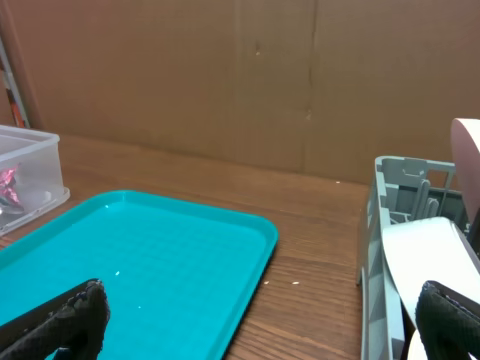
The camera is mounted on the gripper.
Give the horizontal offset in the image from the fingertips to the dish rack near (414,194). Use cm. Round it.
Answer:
22 to the right
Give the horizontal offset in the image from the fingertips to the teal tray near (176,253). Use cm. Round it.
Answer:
11 to the left
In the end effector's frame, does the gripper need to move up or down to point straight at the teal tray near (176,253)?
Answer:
down
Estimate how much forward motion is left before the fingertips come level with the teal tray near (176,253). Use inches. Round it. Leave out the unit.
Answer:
10
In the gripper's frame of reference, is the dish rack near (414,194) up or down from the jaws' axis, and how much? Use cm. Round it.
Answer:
14 down
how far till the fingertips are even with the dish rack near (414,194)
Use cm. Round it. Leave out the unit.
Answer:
34
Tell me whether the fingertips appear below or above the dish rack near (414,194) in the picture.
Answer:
below
